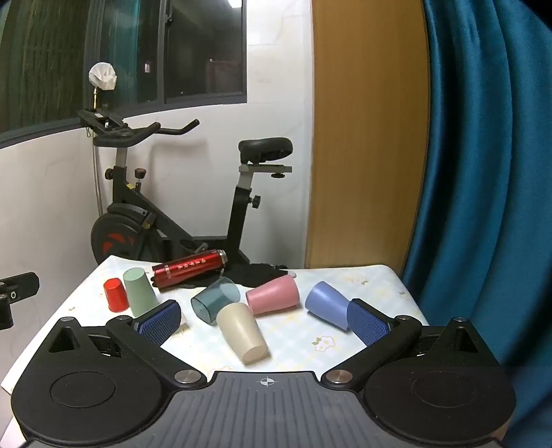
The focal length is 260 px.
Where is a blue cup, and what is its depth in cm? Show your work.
Position in the image: (324, 301)
Opposite edges: (323, 319), (340, 292)
Span in pixels = √((340 - 323)² + (319 - 292)²) = 32 px
Physical span ≈ 6.3 cm
Distance from the camera = focal length · physical span / span in pixels = 260 · 6.3 / 32 = 51.2 cm
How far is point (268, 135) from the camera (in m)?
1.118
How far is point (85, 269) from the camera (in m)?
1.105
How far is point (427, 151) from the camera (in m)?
0.562
